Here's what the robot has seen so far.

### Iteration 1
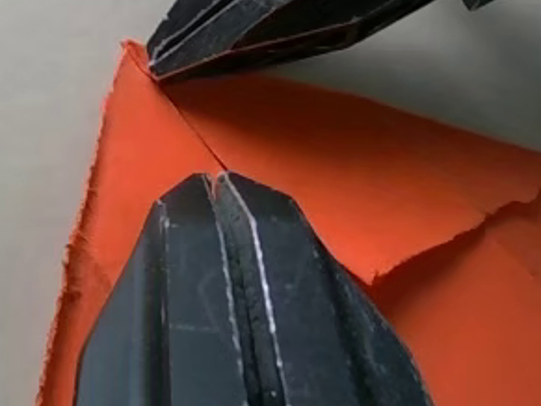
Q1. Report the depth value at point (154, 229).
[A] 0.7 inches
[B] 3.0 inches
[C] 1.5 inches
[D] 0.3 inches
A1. [B]

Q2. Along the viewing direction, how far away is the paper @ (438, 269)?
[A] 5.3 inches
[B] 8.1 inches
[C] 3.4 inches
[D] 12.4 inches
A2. [A]

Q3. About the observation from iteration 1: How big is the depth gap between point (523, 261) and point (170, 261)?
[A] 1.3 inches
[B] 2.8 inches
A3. [B]


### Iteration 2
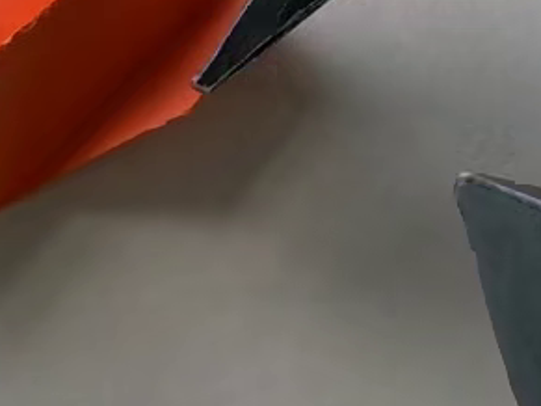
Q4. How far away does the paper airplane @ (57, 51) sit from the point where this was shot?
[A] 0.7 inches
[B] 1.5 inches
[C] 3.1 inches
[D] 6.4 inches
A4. [D]

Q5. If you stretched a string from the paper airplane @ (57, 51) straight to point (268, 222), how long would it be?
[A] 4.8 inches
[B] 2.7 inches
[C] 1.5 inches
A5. [B]

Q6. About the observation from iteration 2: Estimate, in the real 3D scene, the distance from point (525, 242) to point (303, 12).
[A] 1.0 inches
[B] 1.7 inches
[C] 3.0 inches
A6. [C]

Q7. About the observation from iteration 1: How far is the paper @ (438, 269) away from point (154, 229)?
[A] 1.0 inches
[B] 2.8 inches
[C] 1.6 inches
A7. [B]

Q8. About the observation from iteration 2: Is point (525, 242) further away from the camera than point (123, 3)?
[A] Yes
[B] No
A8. [B]

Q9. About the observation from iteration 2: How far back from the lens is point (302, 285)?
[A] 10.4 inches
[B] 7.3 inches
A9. [B]

